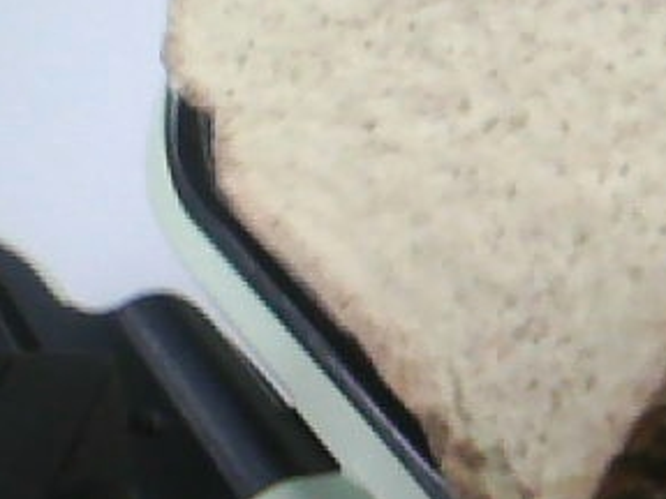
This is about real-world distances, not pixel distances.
* **the spot at <516, 5> to the spot at <634, 426> straight line:** 0.053 m
* **measured depth of the spot at <634, 426>:** 0.121 m
* **viewer distance to the spot at <380, 54>:** 0.157 m
* **the spot at <516, 5> z-depth:** 0.139 m
